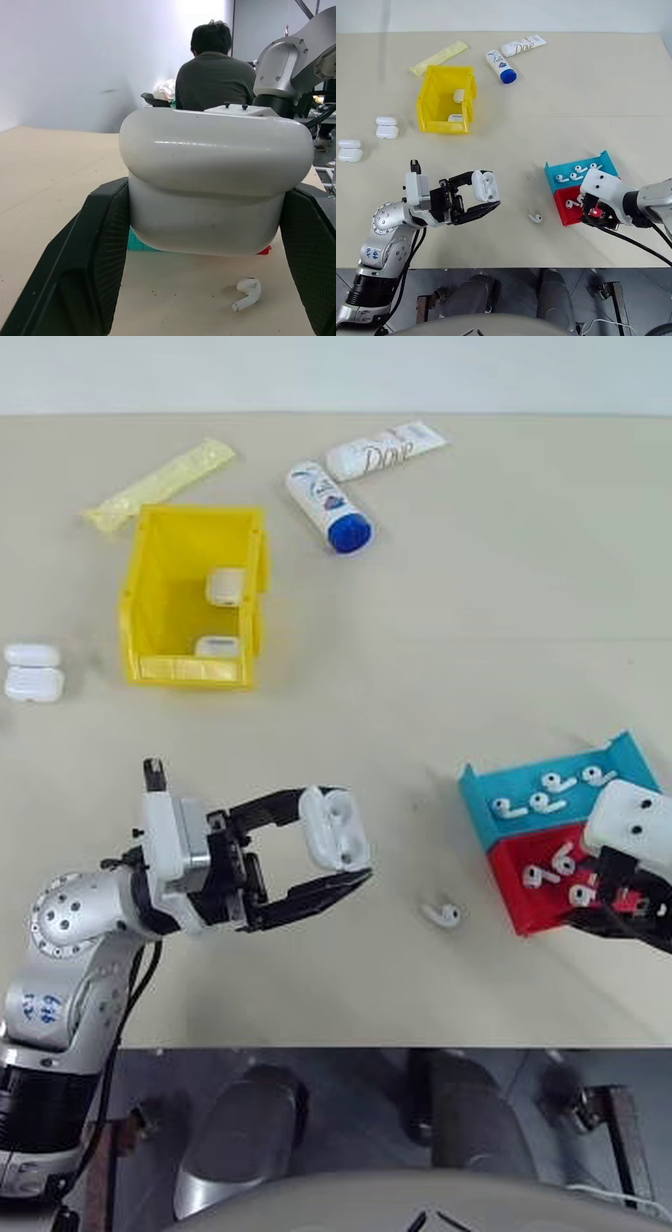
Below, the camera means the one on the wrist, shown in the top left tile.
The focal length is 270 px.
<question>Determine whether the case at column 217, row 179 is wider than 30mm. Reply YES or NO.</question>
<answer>YES</answer>
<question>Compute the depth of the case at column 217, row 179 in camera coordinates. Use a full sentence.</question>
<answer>The distance between the lens and the case at column 217, row 179 is 7.5cm.</answer>
